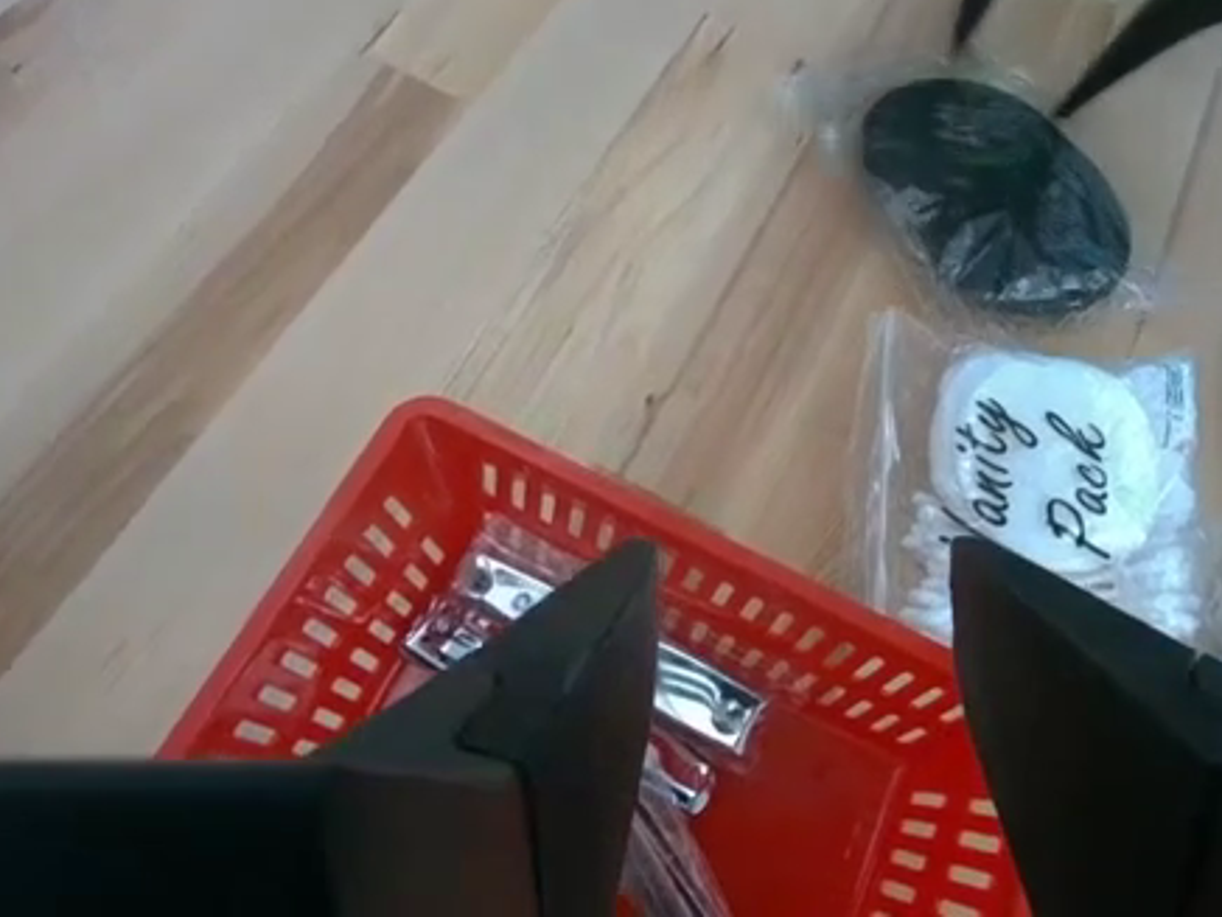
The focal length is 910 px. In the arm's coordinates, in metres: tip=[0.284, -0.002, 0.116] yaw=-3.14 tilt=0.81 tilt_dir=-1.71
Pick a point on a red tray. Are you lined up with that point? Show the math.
Red tray: at (390, 640)
Spot straight below the gripper: (707, 716)
Error right in the image ~ -0.073 m
Error up in the image ~ 0.015 m
Image right, in the arm's axes = (cos(yaw), sin(yaw)) = (cos(-3.14), sin(-3.14)) = (-1.000, -0.002)
Image up, in the arm's axes = (-sin(yaw), cos(yaw)) = (0.002, -1.000)
Move = error right * image right + error up * image up = -0.073 * (-1.000, -0.002) + 0.015 * (0.002, -1.000) = (0.073, -0.015) m
Target = tip + move = (0.284, -0.002) + (0.073, -0.015) = (0.357, -0.017) m
Length of the move = sqrt(0.073**2 + (-0.015)**2) = 0.075 m
Lined up (within 0.02 m)? 0.075 >= 0.02, so no
